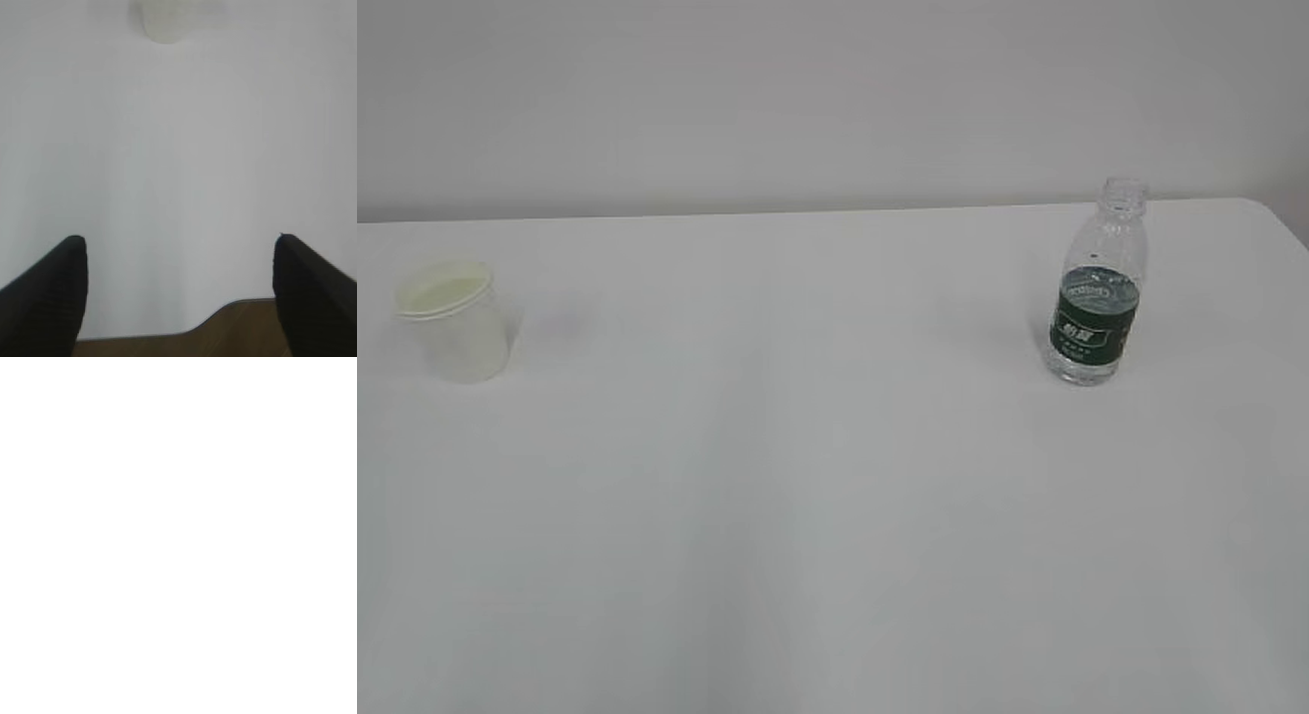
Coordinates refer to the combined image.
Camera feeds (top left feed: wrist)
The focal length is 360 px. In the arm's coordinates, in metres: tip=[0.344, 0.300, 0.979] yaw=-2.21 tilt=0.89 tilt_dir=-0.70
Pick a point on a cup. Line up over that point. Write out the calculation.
Cup: at (167, 21)
Spot straight below the gripper: (156, 331)
Error right in the picture ≈ 0.000 m
Error up in the picture ≈ 0.320 m
Picture right, in the arm's axes = (cos(yaw), sin(yaw)) = (cos(-2.21), sin(-2.21)) = (-0.597, -0.803)
Picture up, in the arm's axes = (-sin(yaw), cos(yaw)) = (0.803, -0.597)
Move = error right * picture right + error up * picture up = 0.000 * (-0.597, -0.803) + 0.320 * (0.803, -0.597) = (0.257, -0.191) m
New position = tip + move = (0.344, 0.300) + (0.257, -0.191) = (0.601, 0.109) m
Distance to move = sqrt(0.257^2 + (-0.191)^2) = 0.320 m
Lined up before the move (within 0.02 m)? 0.320 >= 0.02, so no
